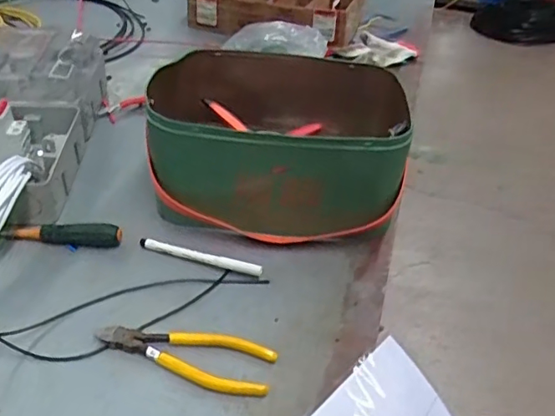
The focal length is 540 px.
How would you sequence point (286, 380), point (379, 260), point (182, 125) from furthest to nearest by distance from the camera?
point (379, 260), point (182, 125), point (286, 380)

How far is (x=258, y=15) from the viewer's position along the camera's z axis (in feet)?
3.426

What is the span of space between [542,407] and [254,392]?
1050mm

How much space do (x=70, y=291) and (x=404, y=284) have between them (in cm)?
104.5

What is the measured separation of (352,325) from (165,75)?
0.389 metres

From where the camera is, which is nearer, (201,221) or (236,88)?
(201,221)

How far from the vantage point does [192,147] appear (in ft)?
1.888

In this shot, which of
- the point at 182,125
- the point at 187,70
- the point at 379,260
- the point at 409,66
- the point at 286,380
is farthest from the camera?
the point at 409,66

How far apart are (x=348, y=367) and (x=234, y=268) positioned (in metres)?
0.158

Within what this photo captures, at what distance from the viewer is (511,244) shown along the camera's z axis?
1760 millimetres

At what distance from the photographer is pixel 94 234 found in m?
0.589

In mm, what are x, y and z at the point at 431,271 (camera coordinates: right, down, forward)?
(431, 179, 1530)

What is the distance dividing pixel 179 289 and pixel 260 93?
1.107 feet

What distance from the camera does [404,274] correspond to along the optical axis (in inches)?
58.51

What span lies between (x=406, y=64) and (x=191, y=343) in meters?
0.782

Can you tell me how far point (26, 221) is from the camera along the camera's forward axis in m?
0.618

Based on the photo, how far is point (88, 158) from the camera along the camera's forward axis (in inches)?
28.59

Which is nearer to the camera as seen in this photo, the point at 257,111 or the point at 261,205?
the point at 261,205

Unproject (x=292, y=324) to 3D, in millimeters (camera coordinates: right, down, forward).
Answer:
(15, 115, 539)

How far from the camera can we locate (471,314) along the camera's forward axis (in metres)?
1.462

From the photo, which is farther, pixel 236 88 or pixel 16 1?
pixel 16 1

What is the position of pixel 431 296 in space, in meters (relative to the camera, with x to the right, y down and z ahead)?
(0.410, 0.235, 1.456)

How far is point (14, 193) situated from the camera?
1.859 feet
